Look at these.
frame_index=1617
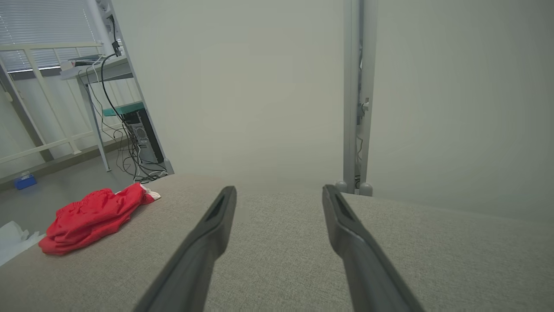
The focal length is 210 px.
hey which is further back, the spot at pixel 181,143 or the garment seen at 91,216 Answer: the spot at pixel 181,143
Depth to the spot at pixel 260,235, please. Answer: 32.6 cm
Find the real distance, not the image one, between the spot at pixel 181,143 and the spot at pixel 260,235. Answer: 90.8 cm
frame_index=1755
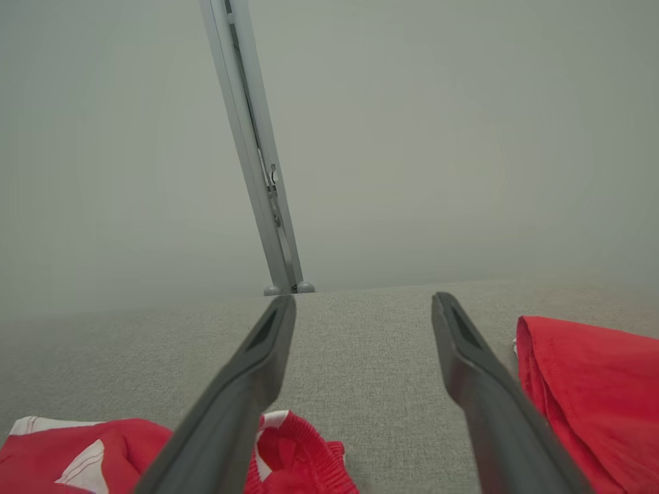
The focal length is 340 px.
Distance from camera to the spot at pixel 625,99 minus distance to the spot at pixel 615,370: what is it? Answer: 33.0 cm
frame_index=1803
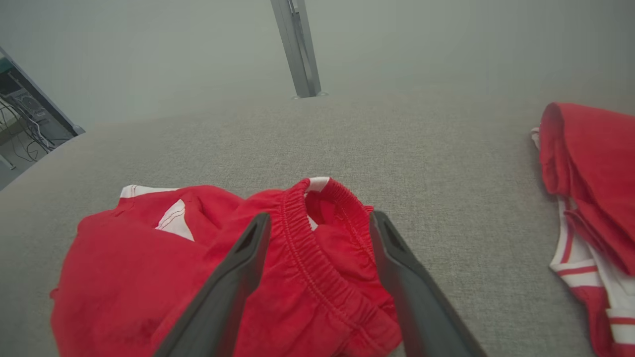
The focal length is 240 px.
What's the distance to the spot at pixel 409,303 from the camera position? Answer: 6.8 cm
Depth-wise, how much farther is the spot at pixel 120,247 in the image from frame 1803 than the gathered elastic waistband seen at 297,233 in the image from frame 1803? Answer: 4.3 cm
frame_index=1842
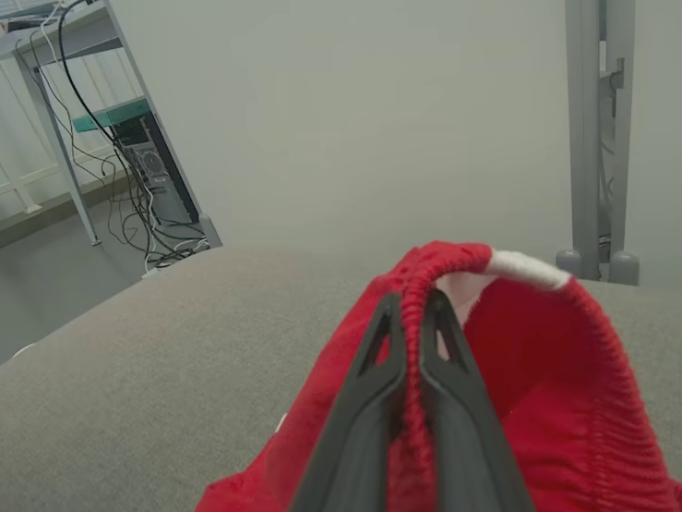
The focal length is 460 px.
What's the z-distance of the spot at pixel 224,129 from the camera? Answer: 105.2 cm
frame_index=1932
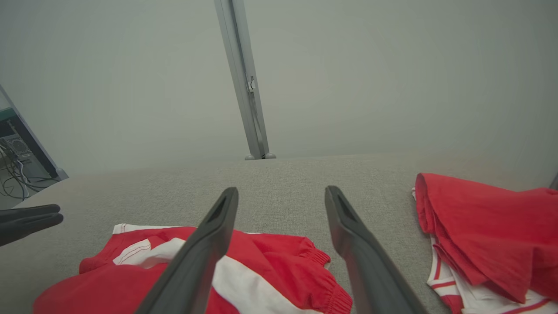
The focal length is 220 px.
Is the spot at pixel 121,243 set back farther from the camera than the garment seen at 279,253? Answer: yes
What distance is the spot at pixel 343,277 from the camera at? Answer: 21.7 cm
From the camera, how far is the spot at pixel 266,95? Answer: 69.0 cm
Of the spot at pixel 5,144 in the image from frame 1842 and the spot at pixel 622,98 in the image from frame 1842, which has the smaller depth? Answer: the spot at pixel 622,98 in the image from frame 1842
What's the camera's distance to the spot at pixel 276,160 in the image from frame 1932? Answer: 47.7 cm
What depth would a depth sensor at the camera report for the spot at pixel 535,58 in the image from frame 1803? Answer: 50.9 cm
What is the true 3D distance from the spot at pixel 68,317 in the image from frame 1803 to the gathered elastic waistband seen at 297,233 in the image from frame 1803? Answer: 15.6 cm
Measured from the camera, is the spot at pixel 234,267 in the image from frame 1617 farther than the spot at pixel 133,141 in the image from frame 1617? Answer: no
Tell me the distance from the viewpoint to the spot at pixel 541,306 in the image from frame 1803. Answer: 14.2 cm
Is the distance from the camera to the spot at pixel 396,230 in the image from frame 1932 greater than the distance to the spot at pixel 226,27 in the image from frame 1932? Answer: no
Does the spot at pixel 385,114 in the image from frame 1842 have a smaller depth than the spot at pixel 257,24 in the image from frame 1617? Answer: no
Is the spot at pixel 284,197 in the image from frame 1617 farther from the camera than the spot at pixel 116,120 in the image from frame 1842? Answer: no
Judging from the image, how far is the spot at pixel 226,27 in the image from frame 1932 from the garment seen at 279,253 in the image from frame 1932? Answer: 64.3 cm
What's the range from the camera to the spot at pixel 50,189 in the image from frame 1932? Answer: 51.8 cm
